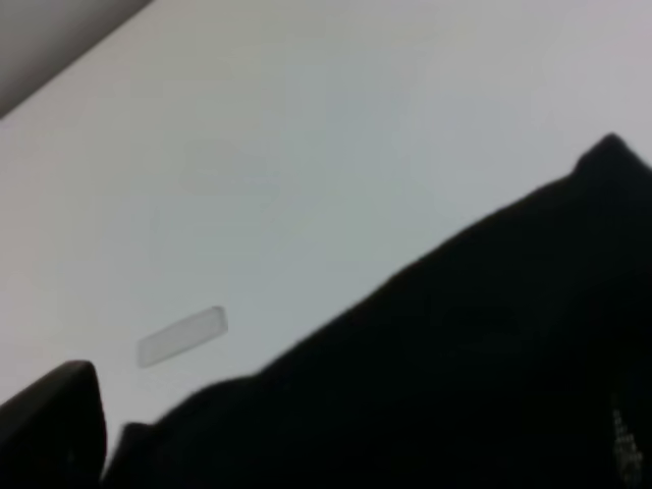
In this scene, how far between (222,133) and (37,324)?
110 millimetres

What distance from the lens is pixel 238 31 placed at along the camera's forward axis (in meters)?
0.324

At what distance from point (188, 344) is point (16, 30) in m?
0.230

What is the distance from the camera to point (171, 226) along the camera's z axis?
249 millimetres

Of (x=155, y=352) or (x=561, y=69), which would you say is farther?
(x=561, y=69)

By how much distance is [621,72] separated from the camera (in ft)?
0.882

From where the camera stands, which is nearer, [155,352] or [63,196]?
[155,352]

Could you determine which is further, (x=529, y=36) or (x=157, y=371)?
(x=529, y=36)

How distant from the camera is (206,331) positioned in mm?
216

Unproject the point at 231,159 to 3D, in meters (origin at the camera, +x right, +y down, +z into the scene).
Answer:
(-0.040, -0.035, 0.267)

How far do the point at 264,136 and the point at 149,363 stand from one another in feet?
0.368

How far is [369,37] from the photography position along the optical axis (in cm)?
31.0

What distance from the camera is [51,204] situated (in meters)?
0.270

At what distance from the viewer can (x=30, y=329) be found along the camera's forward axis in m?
0.231

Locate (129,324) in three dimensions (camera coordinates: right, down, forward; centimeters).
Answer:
(-7.0, 3.0, 22.4)

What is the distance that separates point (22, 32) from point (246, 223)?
0.196m

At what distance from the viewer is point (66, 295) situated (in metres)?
0.237

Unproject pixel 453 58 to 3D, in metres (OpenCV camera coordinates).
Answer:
(0.059, -0.084, 0.287)

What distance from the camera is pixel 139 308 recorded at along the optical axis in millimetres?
228

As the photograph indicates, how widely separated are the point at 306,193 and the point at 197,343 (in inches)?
2.94

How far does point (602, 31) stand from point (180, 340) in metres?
0.233
